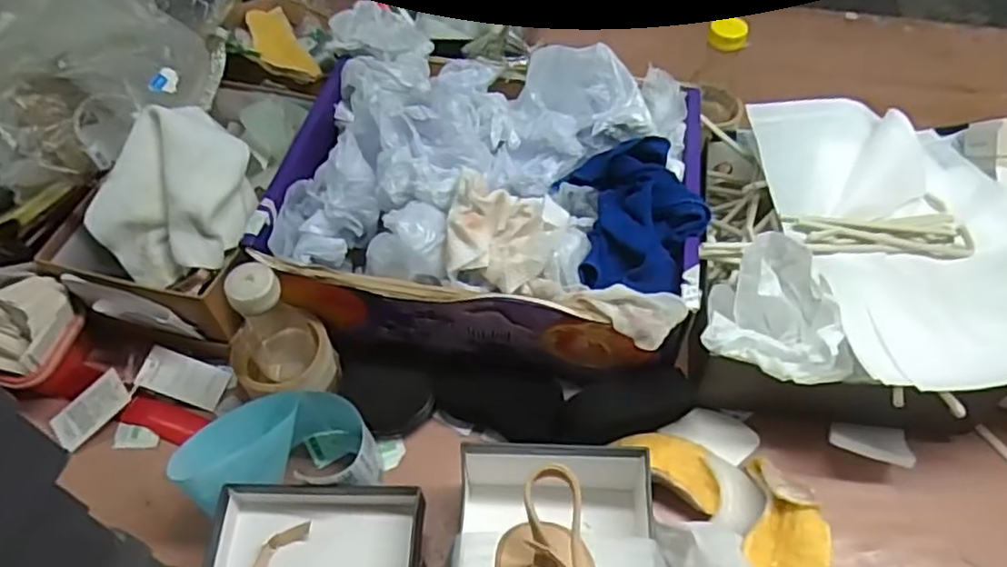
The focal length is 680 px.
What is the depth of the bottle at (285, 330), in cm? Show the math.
Edge pixels: (257, 262), (257, 397)
Real size ≈ 12.0 cm
Size in the image = 397 - 262 = 135 px
Distance = focal length * real size / size in the image = 680 * 12.0 / 135 = 60.4 cm
